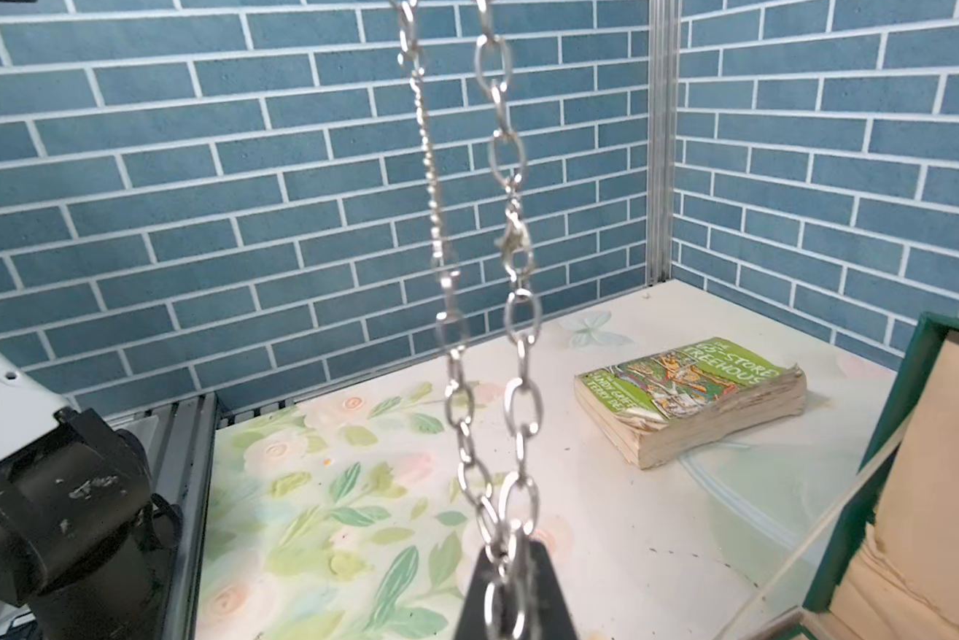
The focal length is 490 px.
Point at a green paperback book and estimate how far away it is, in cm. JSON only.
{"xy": [671, 401], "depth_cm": 49.5}
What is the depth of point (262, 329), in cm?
63.5
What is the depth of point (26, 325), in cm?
53.3
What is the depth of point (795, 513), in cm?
40.7
